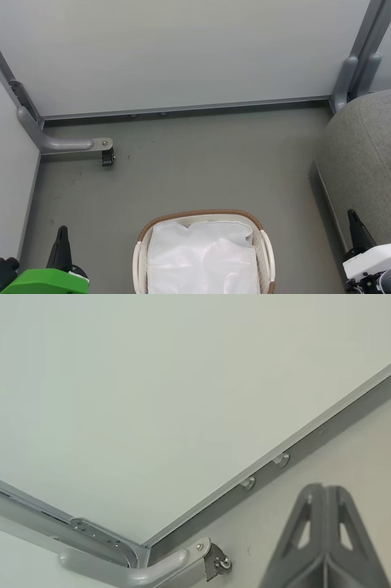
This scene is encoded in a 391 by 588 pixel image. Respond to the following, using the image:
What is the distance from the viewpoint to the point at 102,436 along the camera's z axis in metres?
0.810

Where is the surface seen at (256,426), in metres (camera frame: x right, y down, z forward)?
(0.115, -0.027, 0.772)

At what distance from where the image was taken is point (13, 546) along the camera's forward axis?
793mm

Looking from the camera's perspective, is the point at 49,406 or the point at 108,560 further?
the point at 108,560

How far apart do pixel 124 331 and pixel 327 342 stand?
0.317 metres

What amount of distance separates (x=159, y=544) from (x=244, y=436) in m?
0.439

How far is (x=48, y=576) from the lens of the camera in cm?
79.8

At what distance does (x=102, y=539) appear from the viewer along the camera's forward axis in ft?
3.177

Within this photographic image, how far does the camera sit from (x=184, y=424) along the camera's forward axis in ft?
2.557

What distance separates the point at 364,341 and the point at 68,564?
66.8 cm

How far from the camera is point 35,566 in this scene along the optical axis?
79.5 centimetres

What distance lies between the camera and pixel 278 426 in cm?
76.5

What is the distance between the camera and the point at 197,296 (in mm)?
634

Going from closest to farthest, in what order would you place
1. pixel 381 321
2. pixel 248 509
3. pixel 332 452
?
pixel 381 321
pixel 332 452
pixel 248 509

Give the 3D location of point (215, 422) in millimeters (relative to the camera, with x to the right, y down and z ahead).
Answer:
(38, -35, 772)

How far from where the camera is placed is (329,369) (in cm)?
68.4

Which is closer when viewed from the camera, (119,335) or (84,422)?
(119,335)

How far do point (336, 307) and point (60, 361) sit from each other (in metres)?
0.443

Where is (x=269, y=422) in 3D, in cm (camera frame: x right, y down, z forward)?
(13.8, -3.5, 76.1)

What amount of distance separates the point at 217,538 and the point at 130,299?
52.3 cm

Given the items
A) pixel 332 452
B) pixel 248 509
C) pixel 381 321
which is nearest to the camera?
pixel 381 321

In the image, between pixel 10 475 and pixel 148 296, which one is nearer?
pixel 148 296

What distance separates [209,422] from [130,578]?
36.0cm
